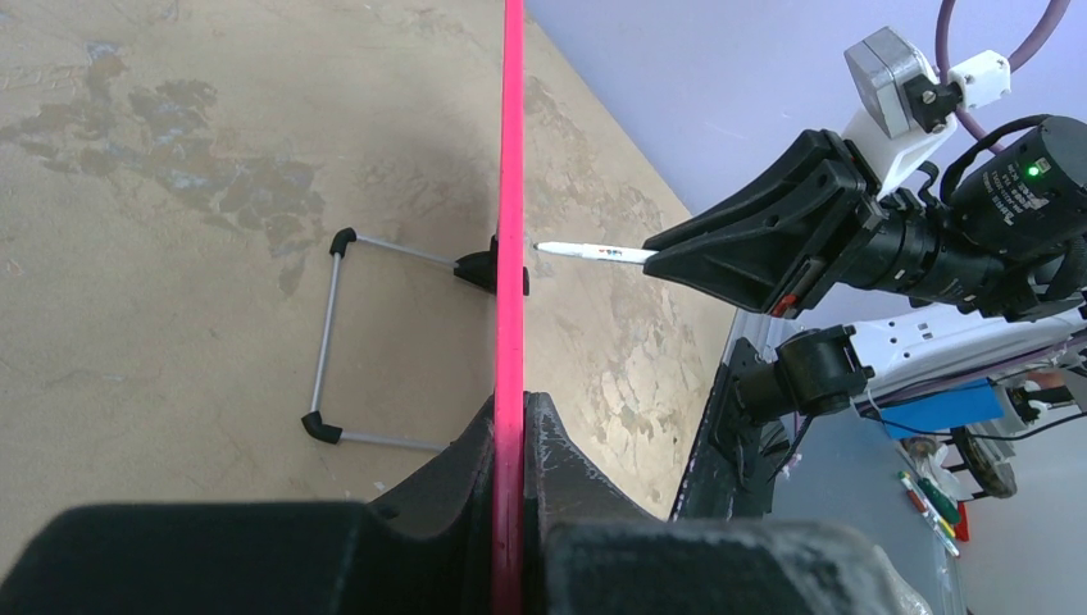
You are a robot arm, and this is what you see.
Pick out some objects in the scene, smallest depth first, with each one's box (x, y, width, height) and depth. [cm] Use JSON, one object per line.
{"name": "metal rod square frame", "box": [301, 227, 157, 225], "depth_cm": 33.2}
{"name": "blue box", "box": [882, 379, 122, 60], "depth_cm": 78.6}

